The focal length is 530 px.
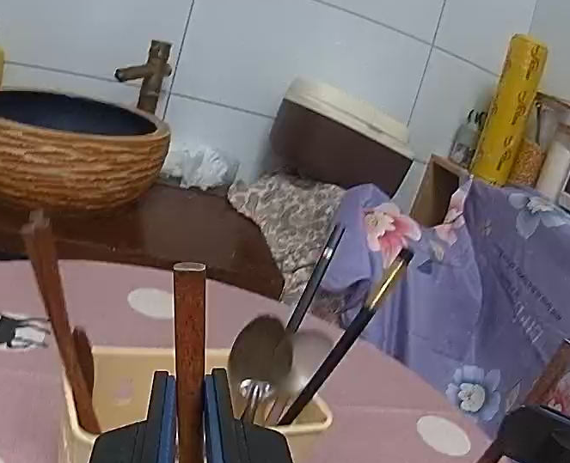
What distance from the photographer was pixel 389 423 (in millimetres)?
552

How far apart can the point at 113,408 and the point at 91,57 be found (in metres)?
0.948

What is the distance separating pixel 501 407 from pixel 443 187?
60.8cm

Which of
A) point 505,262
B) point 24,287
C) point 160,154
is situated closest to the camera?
point 24,287

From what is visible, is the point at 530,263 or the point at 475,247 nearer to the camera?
the point at 530,263

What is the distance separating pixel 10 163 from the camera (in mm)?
685

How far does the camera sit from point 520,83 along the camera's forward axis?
1.100 m

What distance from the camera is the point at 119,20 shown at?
102.6 centimetres

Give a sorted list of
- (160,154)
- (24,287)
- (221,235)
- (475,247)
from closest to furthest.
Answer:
1. (24,287)
2. (160,154)
3. (221,235)
4. (475,247)

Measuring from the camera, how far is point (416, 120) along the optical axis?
1312 mm

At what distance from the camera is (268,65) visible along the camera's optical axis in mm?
1157

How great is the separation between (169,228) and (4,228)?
0.278m

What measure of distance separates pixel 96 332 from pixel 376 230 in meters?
0.494

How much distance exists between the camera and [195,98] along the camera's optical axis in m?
1.141

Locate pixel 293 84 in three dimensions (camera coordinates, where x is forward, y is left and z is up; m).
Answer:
(1.084, -0.024, 0.308)

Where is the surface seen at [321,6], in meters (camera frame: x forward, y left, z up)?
(1.134, -0.099, 0.513)

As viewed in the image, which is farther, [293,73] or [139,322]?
[293,73]

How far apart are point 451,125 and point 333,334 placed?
0.855 m

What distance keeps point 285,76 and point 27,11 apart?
23.27 inches

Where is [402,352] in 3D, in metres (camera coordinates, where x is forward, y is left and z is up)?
(0.831, -0.196, -0.193)

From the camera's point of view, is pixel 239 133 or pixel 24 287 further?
pixel 239 133

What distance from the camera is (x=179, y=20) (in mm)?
1063

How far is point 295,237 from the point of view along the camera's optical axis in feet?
3.178
